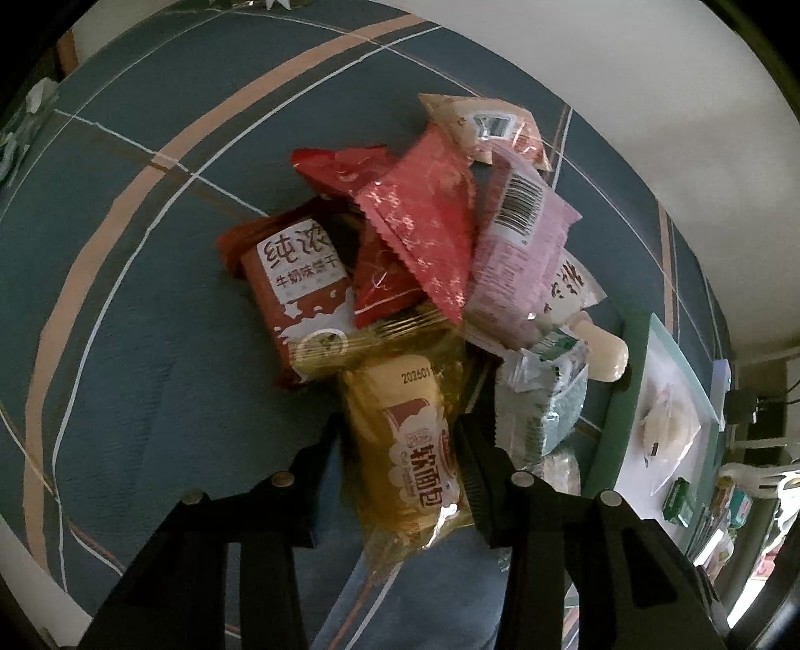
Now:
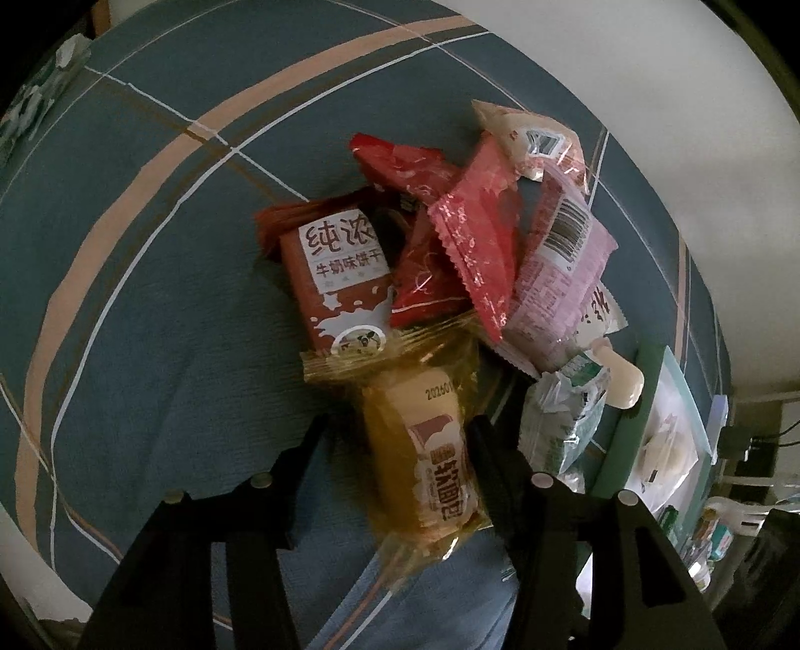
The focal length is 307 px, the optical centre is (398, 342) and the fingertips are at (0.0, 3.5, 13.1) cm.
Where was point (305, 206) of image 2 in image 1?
[262, 223]
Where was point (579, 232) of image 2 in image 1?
[532, 205]
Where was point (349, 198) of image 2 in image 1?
[301, 210]
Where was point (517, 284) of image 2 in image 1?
[473, 265]
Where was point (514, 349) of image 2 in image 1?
[480, 332]
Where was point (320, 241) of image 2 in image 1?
[277, 254]
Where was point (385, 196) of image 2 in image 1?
[335, 204]
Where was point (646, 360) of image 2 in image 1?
[634, 331]
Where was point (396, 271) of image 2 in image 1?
[354, 273]
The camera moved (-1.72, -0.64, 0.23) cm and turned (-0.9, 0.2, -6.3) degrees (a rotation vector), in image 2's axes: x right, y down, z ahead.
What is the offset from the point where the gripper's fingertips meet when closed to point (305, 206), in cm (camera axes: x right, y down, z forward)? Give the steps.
In image 1: (262, 223)
Lens distortion: too large to triangulate
Depth by eye ≈ 11.3 cm
Right of the camera ≈ -3.8 cm
Down from the camera ≈ -5.5 cm
Offset = (right, down, depth) − fingertips = (-3.8, -5.5, 11.3) − (0.0, 3.5, 13.1) = (-3.8, -9.0, -1.8) cm
Would closing now pinch that exact spot? no
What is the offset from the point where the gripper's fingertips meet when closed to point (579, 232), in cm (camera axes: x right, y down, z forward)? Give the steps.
In image 1: (532, 205)
Lens distortion: too large to triangulate
Depth by eye ≈ 12.3 cm
Right of the camera ≈ 8.8 cm
Down from the camera ≈ -5.3 cm
Offset = (right, down, depth) − fingertips = (8.8, -5.3, 12.3) − (0.0, 3.5, 13.1) = (8.8, -8.8, -0.8) cm
Would closing now pinch that exact spot? no
